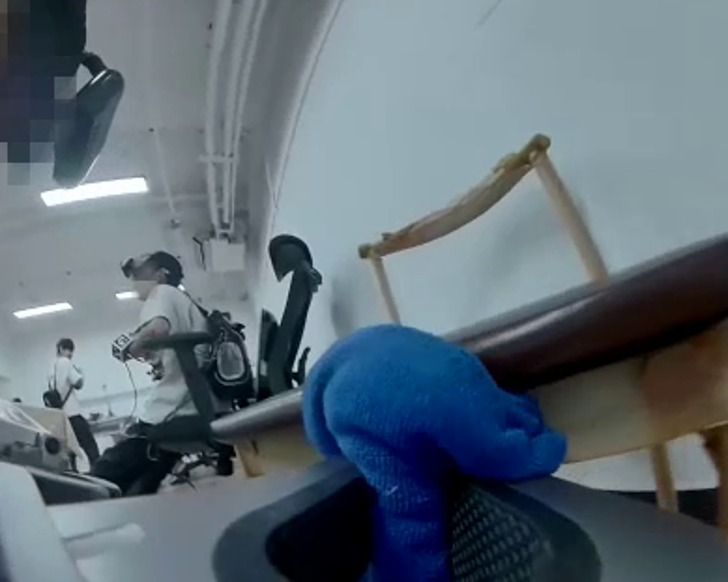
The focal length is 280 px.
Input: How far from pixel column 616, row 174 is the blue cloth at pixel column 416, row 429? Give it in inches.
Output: 18.9 in.
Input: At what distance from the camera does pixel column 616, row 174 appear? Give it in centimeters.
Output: 30.6 cm.
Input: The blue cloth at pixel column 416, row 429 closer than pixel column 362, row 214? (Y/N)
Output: Y.
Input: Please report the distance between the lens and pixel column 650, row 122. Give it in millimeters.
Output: 246 mm.
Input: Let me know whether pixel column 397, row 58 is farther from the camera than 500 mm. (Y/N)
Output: Y.
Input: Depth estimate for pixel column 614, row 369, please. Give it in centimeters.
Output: 7.3 cm.
